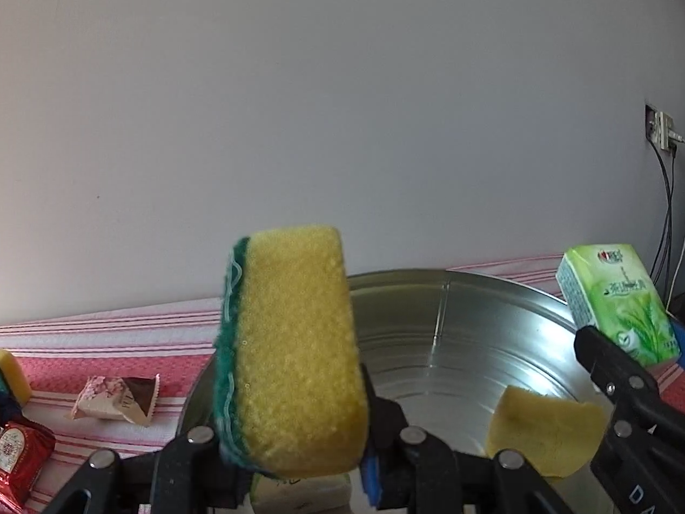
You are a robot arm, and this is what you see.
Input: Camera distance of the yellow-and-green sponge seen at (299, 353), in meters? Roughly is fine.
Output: Roughly 0.07m.
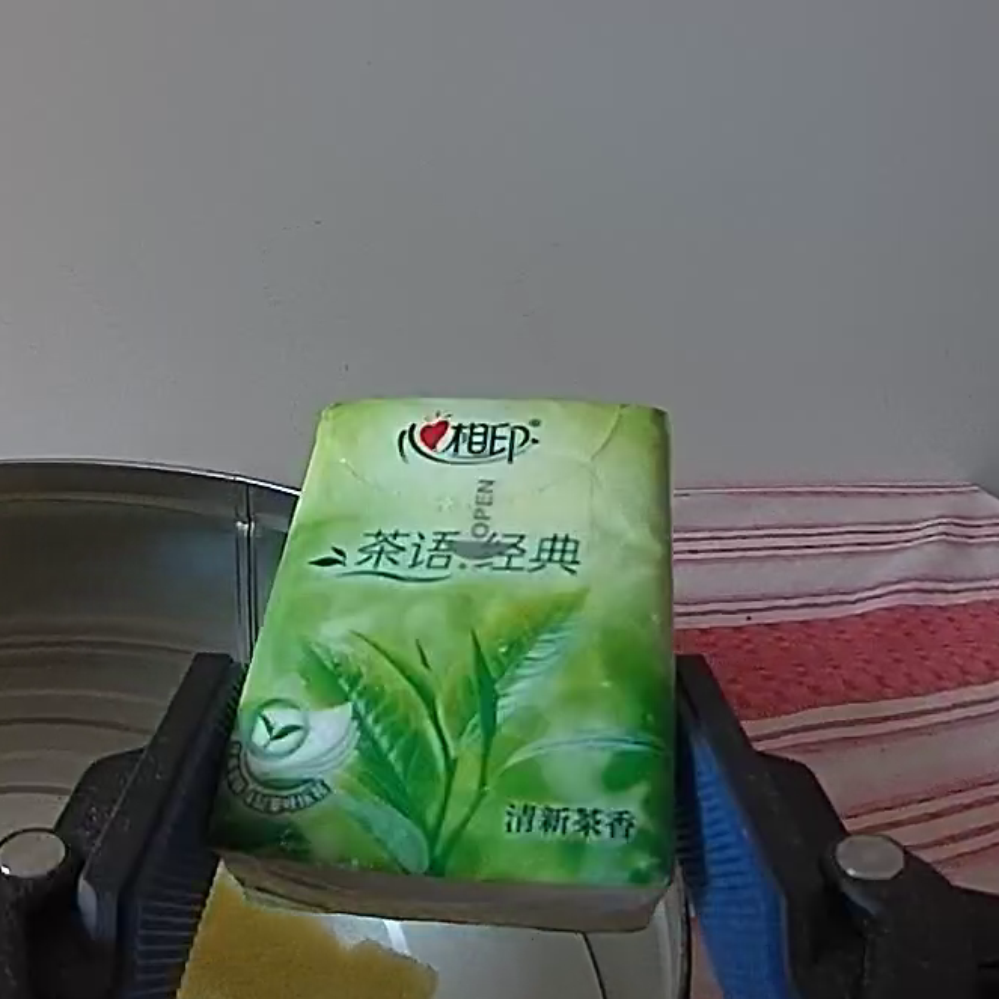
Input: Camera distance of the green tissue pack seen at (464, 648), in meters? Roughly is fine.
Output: Roughly 0.11m.
